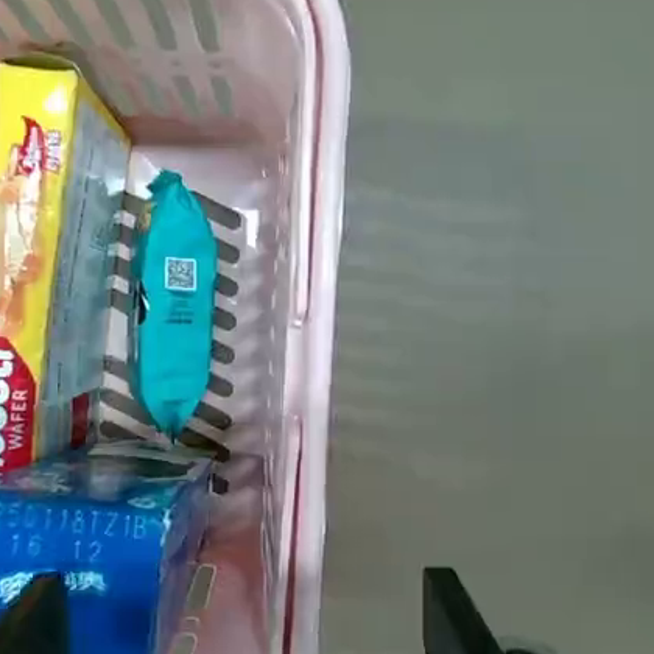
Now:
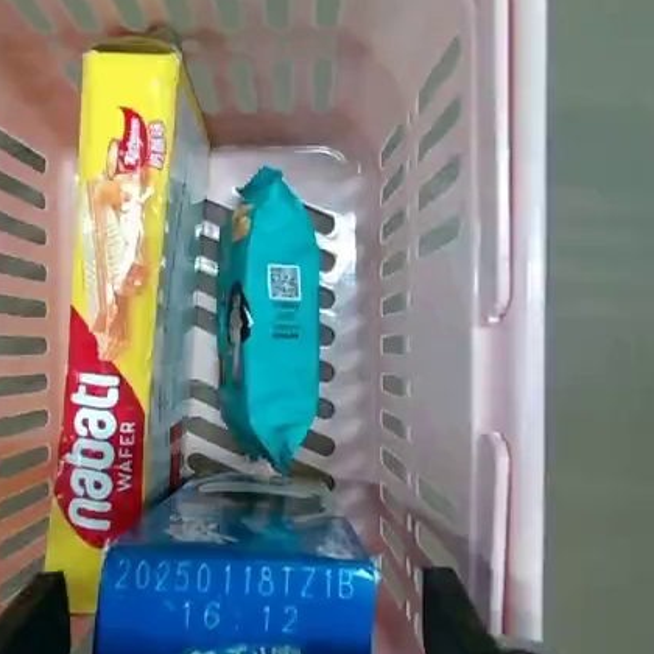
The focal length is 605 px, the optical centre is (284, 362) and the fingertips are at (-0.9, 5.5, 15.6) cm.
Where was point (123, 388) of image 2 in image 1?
[17, 362]
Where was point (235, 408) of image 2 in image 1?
[135, 383]
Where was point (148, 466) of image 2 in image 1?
[41, 429]
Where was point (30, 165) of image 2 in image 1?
out of view
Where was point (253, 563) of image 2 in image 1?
[69, 507]
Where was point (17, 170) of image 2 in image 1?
out of view
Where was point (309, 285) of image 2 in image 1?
[204, 277]
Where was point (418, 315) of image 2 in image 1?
[278, 311]
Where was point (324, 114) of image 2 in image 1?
[231, 121]
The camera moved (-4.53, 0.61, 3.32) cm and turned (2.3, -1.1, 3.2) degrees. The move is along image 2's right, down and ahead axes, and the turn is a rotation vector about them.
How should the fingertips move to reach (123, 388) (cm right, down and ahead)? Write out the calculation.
Same point in image 1: (17, 362)
Lens distortion: small
Without the rotation = (17, 362) rotated by (-2.3, 1.1, -3.2) degrees = (32, 401)
Parallax in x = 32 - 123 = -91 px
Pixels from centre = 32 - 284 = -252 px
Depth = (focal length × move right - pixels from centre × move ahead) / parallax = (605 × (-4.53) - (-252) × 3.32) / (-91) = (-2740.65 - (-836.64)) / (-91) = -1904.01 / (-91) = 20.9 cm
Right of the camera = (x - centre x) × depth / focal length = (123 - 284) × 20.9 / 605 = -5.6 cm
Down from the camera = (y - centre y) × depth / focal length = (388 - 362) × 20.9 / 605 = 0.9 cm
Offset = (right, down, depth) - fingertips = (-5.6, 0.9, 20.9) - (-0.9, 5.5, 15.6) = (-4.7, -4.6, 5.3) cm
If I closed now, would that point be between the fingertips? no
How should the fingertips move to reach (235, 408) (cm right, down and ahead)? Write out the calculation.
Same point in image 1: (135, 383)
Lens distortion: small
Without the rotation = (135, 383) rotated by (-2.3, 1.1, -3.2) degrees = (149, 415)
Parallax in x = 149 - 235 = -86 px
Pixels from centre = 149 - 284 = -135 px
Depth = (focal length × move right - pixels from centre × move ahead) / parallax = (605 × (-4.53) - (-135) × 3.32) / (-86) = (-2740.65 - (-448.2)) / (-86) = -2292.45 / (-86) = 26.7 cm
Right of the camera = (x - centre x) × depth / focal length = (235 - 284) × 26.7 / 605 = -2.2 cm
Down from the camera = (y - centre y) × depth / focal length = (408 - 362) × 26.7 / 605 = 2.0 cm
Offset = (right, down, depth) - fingertips = (-2.2, 2.0, 26.7) - (-0.9, 5.5, 15.6) = (-1.3, -3.5, 11.1) cm
If I closed now, would that point be between the fingertips? no
